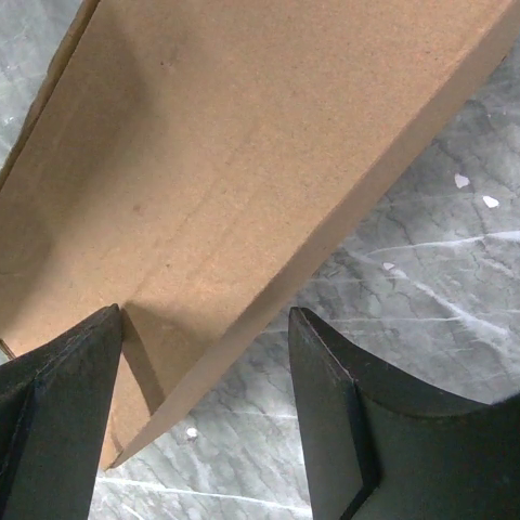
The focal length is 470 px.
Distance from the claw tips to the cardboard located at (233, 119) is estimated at 6.1 cm.
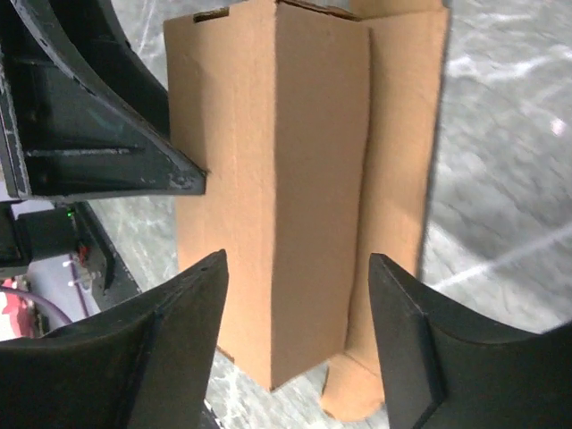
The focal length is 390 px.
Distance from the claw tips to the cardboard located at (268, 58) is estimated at 8.1 cm.
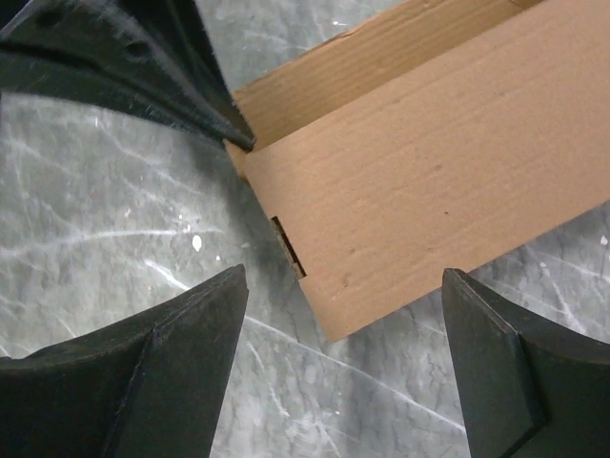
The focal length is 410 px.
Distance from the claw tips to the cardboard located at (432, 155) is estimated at 7.0 cm.
